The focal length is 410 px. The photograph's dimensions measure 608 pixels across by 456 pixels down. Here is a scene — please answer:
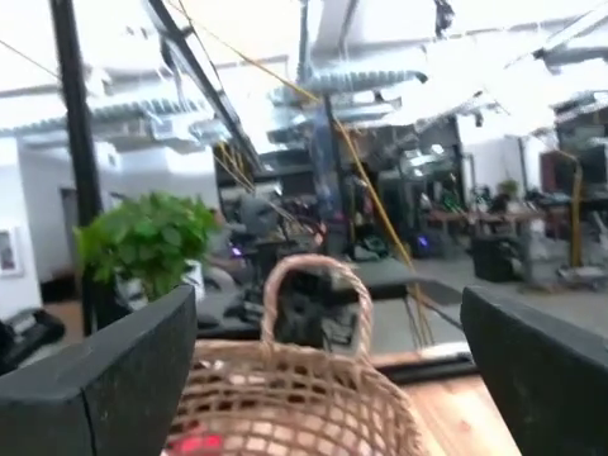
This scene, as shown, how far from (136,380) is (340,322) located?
1.970 feet

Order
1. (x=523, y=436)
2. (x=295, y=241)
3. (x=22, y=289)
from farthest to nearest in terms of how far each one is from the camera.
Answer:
(x=22, y=289)
(x=295, y=241)
(x=523, y=436)

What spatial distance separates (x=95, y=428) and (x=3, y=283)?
5872mm

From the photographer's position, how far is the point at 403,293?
112.7 cm

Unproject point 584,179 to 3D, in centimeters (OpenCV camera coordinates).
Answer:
(276.5, -48.1, 406.8)

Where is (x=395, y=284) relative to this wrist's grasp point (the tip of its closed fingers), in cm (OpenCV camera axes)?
(23.9, 13.3, 100.4)

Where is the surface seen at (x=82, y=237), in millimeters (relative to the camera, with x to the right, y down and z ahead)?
(-357, 15, 656)

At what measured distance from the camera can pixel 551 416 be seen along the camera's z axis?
0.249 ft

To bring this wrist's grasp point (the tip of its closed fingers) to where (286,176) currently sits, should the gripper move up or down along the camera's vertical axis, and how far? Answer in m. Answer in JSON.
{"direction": "up", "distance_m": 0.653}

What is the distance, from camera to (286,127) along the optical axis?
205.27 inches

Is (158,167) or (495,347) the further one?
(158,167)

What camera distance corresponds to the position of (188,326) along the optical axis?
9.6 cm

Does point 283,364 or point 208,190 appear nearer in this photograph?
point 283,364

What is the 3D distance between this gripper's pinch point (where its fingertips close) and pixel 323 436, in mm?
438

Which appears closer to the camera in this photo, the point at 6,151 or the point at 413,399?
the point at 413,399

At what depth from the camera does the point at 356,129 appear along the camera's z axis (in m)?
5.502

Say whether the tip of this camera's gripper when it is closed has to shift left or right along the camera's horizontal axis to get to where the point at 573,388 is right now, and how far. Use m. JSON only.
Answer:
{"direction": "right", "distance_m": 0.037}

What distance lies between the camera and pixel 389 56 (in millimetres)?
4600

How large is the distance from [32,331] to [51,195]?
5.024 meters

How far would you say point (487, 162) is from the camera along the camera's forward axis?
17.316ft

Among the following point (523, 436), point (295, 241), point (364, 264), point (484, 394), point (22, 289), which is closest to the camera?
point (523, 436)

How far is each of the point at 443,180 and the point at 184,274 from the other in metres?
5.304

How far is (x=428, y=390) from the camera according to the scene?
757 mm

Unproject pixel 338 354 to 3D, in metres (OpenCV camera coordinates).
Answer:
(0.055, 0.200, 0.652)

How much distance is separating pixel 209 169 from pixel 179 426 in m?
4.834

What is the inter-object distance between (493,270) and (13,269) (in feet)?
18.659

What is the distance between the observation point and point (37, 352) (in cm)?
87.7
